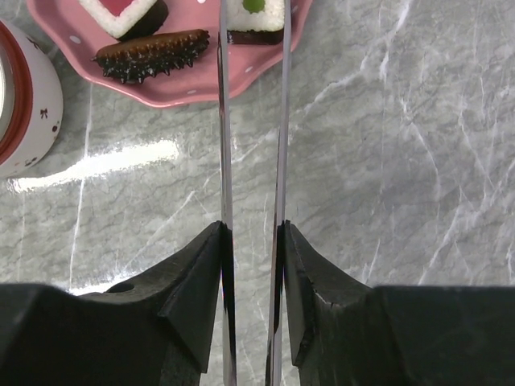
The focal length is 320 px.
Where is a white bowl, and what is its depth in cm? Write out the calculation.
Pixel: (30, 133)
Edges: (31, 39), (31, 166)
Apparent size = 166 - 39 = 127 px
Actual size ≈ 8.5 cm
Distance from the camera = focal length × actual size / apparent size = 320 × 8.5 / 127 = 21.4 cm
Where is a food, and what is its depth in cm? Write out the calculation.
Pixel: (133, 60)
Edges: (103, 69), (208, 44)
Apparent size = √((208 - 103)² + (69 - 44)²) = 108 px
Actual size ≈ 6.9 cm
Distance from the camera = focal length × actual size / apparent size = 320 × 6.9 / 108 = 20.4 cm
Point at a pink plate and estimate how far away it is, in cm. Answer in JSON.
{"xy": [63, 19], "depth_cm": 21.5}
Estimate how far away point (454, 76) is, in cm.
24.2
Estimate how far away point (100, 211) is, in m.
0.241
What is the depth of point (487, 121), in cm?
24.7
